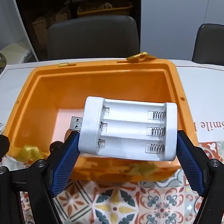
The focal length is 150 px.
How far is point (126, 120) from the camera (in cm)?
11.7
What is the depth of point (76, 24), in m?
0.514
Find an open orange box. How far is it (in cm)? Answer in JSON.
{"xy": [47, 92], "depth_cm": 31.1}
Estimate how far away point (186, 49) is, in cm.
92.1
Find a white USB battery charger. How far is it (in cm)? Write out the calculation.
Location: (129, 128)
Edge pixels: (126, 159), (130, 101)
Apparent size = sqrt((130 - 126)**2 + (159 - 101)**2) = 58 px
Physical size ~ 4.7 cm
Depth = focal length * physical size / apparent size = 150 * 4.7 / 58 = 12.2 cm
